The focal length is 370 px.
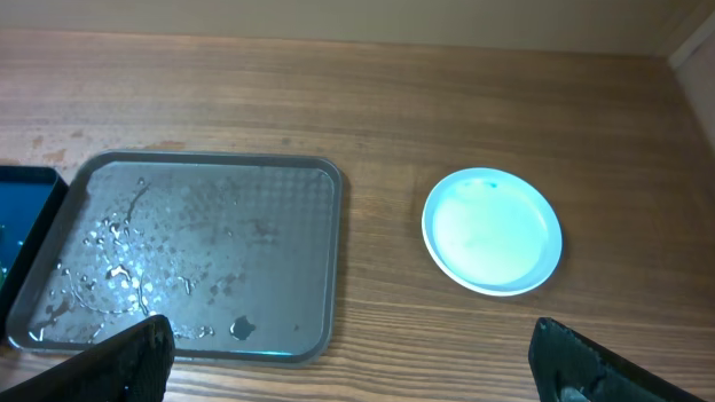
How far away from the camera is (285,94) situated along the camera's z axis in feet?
2.172

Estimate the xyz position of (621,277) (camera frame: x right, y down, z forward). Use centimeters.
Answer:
(35.7, 10.4, 50.5)

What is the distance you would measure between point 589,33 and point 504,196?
40.2cm

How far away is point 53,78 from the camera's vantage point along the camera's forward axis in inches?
26.63

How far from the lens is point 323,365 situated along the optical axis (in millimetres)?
444

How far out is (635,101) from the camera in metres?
0.667

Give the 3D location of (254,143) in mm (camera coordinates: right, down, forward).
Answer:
(-168, -94, 607)

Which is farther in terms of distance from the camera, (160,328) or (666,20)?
(666,20)

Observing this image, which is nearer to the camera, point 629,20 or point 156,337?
point 156,337

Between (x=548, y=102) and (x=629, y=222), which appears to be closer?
(x=629, y=222)

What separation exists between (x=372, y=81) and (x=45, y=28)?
2.238 feet

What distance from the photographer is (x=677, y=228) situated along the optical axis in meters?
0.542

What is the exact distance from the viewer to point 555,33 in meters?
0.698

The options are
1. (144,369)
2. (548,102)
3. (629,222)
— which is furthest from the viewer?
(548,102)

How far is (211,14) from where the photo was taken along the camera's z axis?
69.3cm

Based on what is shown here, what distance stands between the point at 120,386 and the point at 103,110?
0.718 m

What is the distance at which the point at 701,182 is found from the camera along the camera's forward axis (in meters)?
0.582

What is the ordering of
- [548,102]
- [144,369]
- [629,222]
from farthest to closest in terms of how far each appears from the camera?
[548,102], [629,222], [144,369]

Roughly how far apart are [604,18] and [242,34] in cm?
67.6

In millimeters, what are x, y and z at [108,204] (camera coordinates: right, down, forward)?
(-371, 5, 544)

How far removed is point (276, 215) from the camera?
1.768 feet

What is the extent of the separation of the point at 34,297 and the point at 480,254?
23.36 inches

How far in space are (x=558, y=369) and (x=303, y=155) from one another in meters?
0.542
